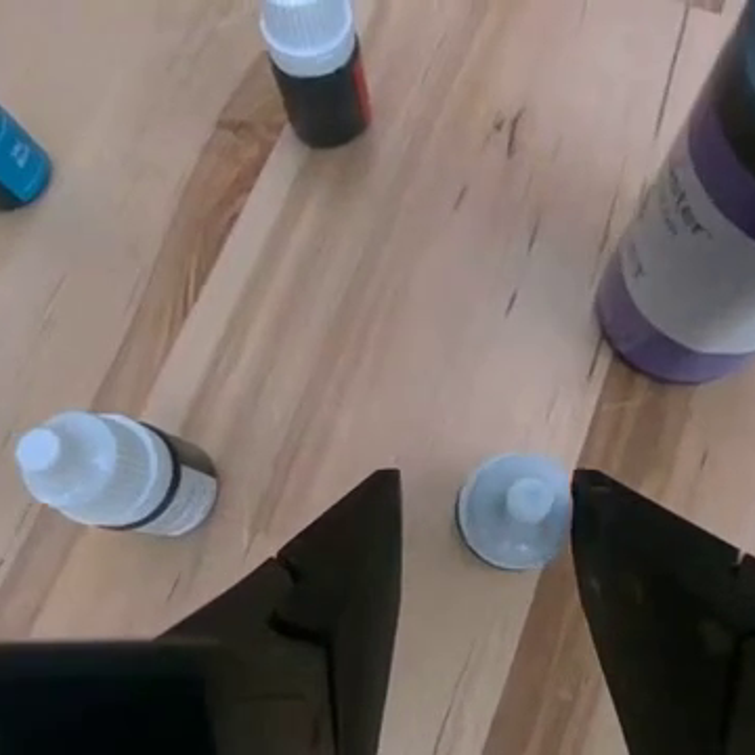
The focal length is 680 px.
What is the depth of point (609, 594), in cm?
8.7
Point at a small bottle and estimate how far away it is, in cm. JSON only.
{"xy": [112, 472], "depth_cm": 9.8}
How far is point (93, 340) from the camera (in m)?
0.145
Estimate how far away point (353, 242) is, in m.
0.150
